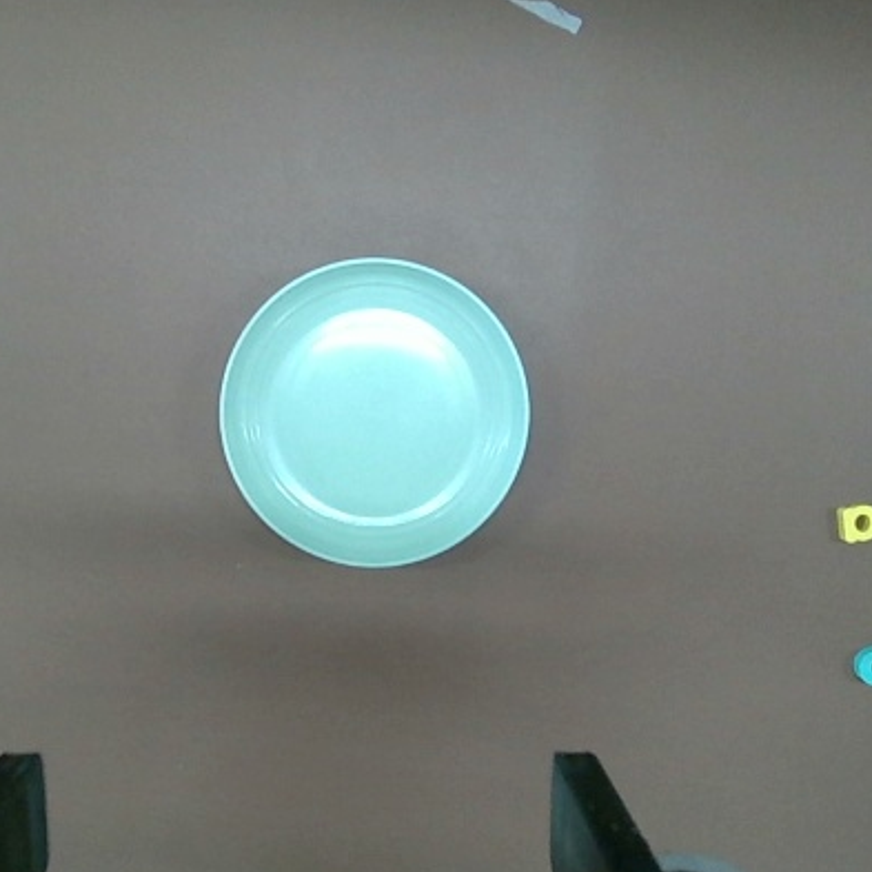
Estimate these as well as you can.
Up or down in my own frame, to aim at the mint-green plate @ (376, 404)?
A) down
B) up
B) up

Figure out whether the mint-green plate @ (376, 404) lies left or right of the hand.
A) right
B) left
A) right

Approach-axis distance from fingertips to the mint-green plate @ (376, 404), please.
A) 135 mm
B) 718 mm
C) 236 mm
D) 411 mm
D) 411 mm

